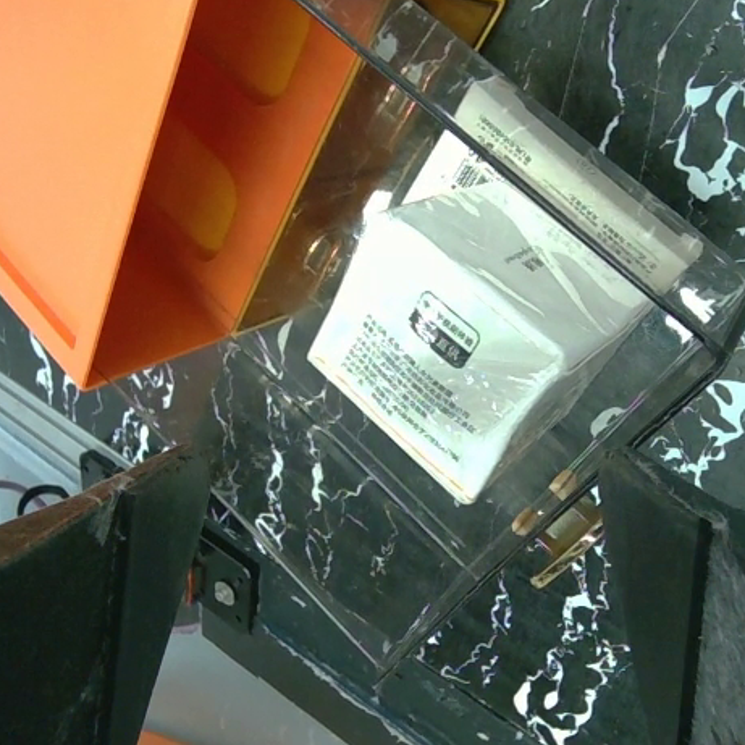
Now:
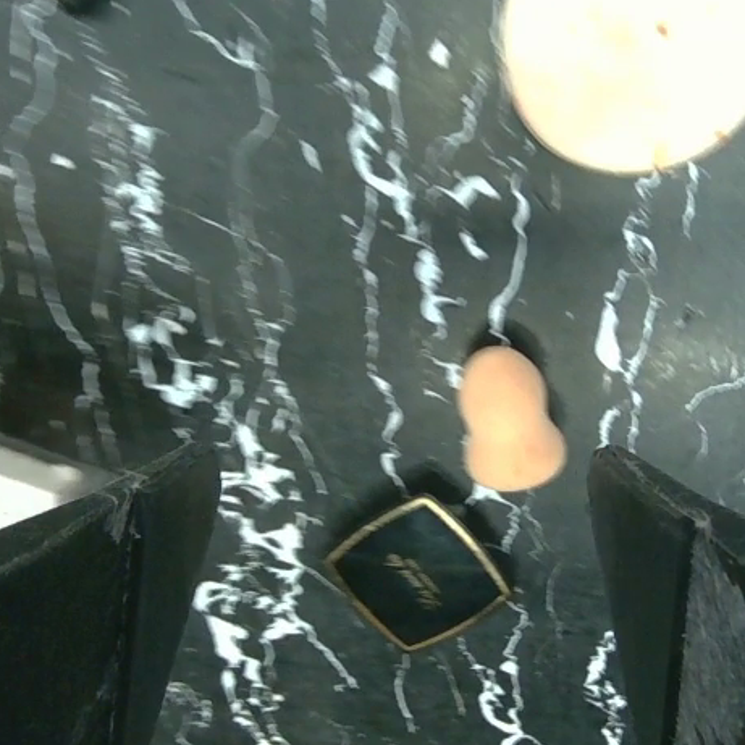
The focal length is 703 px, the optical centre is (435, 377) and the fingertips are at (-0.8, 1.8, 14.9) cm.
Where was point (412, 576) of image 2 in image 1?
out of view
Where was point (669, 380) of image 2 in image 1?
out of view
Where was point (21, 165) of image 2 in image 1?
out of view
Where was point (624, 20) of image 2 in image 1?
out of view
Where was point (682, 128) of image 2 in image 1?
out of view
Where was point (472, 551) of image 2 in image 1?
out of view
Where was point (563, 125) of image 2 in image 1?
out of view
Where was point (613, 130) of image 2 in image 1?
out of view
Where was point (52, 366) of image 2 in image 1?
[593, 111]
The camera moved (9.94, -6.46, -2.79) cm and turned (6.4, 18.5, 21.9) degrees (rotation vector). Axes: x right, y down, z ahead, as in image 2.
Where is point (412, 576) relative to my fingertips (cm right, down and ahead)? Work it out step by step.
Match in image 1: out of view, so can't triangulate
Estimated depth ≈ 29.9 cm
Right of the camera = (x - centre x) × depth / focal length = (412 - 435) × 29.9 / 703 = -1.0 cm
Down from the camera = (y - centre y) × depth / focal length = (576 - 377) × 29.9 / 703 = 8.5 cm
Offset = (right, down, depth) - fingertips = (-1.0, 8.5, 29.9) - (-0.8, 1.8, 14.9) = (-0.2, 6.7, 15.0) cm
Is that point where the fingertips would close? no
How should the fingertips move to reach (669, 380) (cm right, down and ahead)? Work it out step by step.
Match in image 1: out of view, so can't triangulate
Estimated depth ≈ 27.3 cm
Right of the camera = (x - centre x) × depth / focal length = (669 - 435) × 27.3 / 703 = 9.1 cm
Down from the camera = (y - centre y) × depth / focal length = (380 - 377) × 27.3 / 703 = 0.1 cm
Offset = (right, down, depth) - fingertips = (9.1, 0.1, 27.3) - (-0.8, 1.8, 14.9) = (9.9, -1.7, 12.4) cm
Is that point where the fingertips would close? no
